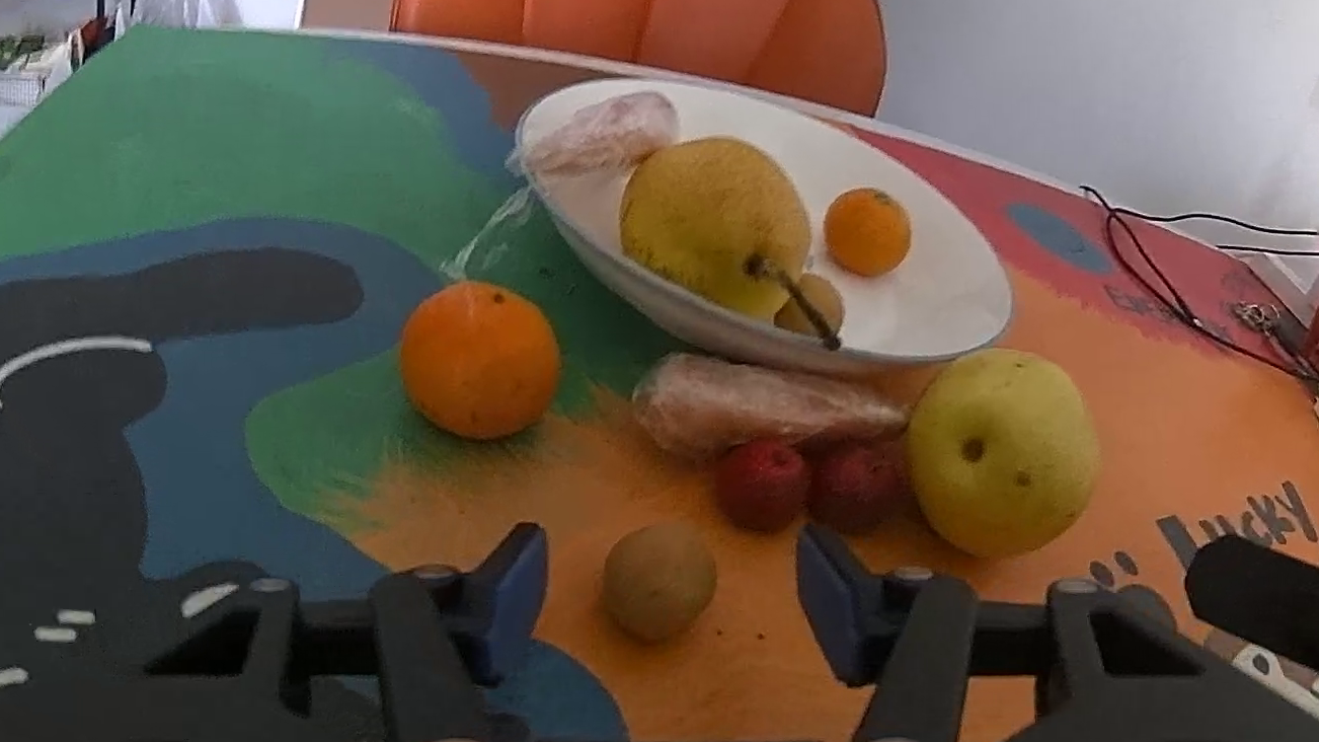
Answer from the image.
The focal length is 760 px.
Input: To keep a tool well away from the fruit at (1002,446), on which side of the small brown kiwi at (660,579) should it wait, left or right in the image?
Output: left
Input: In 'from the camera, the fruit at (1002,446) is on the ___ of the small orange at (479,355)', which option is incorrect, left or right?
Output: left
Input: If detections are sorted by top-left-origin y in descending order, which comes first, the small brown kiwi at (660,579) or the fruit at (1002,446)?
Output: the small brown kiwi
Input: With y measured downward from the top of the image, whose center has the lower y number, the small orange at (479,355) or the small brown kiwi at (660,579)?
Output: the small orange
